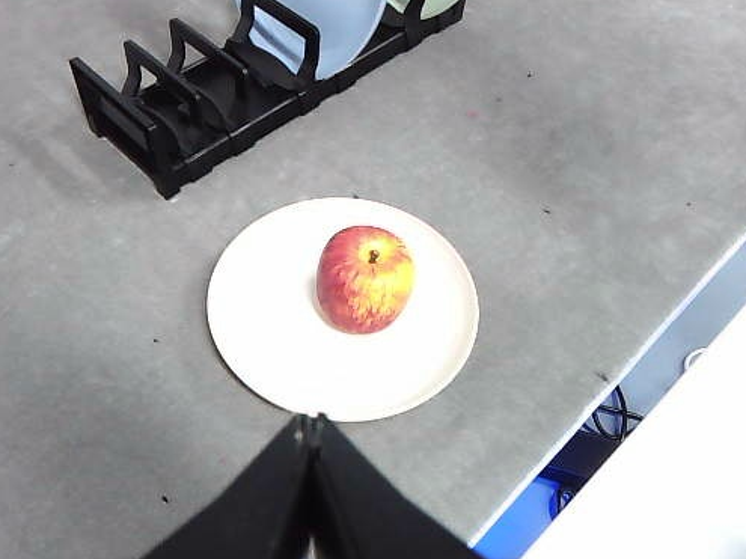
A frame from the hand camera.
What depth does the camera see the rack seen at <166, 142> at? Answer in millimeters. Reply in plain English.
Measured from the camera, the rack seen at <166, 142> is 565 millimeters away.
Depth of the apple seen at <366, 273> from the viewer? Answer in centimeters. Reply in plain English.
The range from the camera to the apple seen at <366, 273> is 47.6 centimeters.
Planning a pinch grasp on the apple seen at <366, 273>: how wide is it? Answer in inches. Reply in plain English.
Edge to edge, the apple seen at <366, 273> spans 2.7 inches.
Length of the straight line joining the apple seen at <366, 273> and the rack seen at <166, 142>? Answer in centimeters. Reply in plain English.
Measured point to point, the apple seen at <366, 273> and the rack seen at <166, 142> are 21.3 centimeters apart.
